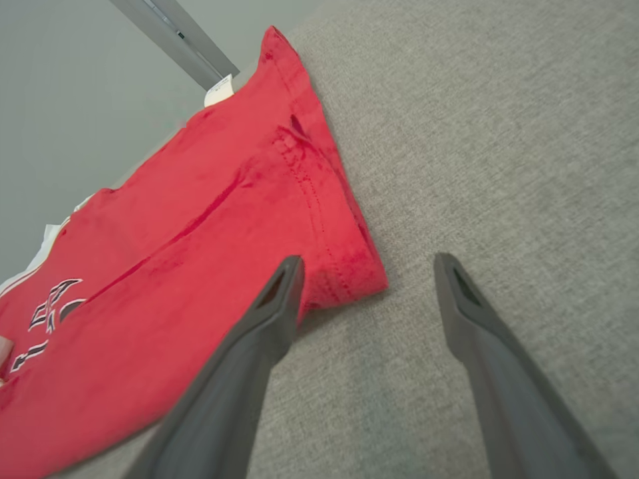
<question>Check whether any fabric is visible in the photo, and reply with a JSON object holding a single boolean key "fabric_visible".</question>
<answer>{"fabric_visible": true}</answer>
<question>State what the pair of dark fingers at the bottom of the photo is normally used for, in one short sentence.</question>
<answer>They are used to grasp and hold objects.</answer>
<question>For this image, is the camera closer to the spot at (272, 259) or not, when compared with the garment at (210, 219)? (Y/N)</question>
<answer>Y</answer>
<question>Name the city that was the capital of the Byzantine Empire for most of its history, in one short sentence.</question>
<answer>Constantinople was its capital for most of its history.</answer>
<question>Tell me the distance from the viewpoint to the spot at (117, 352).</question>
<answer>Roughly 7.0 inches</answer>
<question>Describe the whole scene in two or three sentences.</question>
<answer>A piece of red cloth with a black-and-white design near the left edge lies on a grey, textured surface. Two dark gripper fingers reach in from the bottom of the view. A smooth grey area with a metallic strip is visible at the upper left.</answer>
